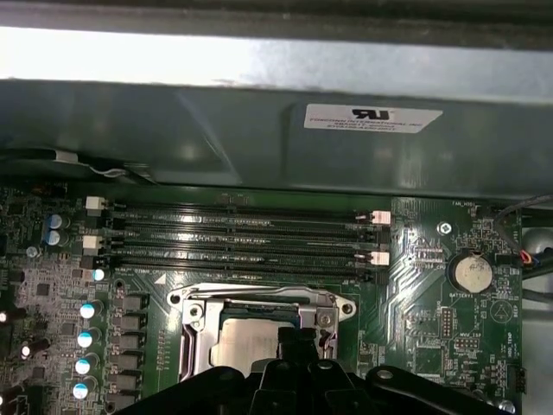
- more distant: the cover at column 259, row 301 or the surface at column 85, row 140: The cover at column 259, row 301.
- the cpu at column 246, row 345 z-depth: 18 centimeters.
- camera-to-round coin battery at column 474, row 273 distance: 18 centimeters.
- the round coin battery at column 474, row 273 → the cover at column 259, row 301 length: 12 centimeters.
